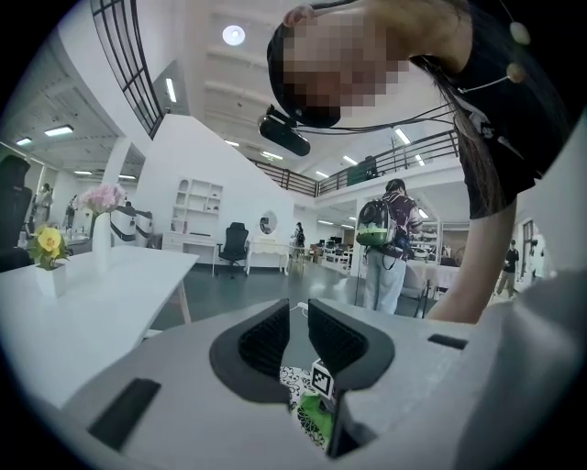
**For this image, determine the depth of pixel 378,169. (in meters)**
3.77 meters

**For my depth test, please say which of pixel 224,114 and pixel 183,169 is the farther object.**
Pixel 224,114

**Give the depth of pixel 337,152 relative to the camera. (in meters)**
6.22 meters

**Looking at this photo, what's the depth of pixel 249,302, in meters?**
1.68 meters

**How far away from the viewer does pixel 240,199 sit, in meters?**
3.07 meters

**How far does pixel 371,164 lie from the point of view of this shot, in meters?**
3.73 meters

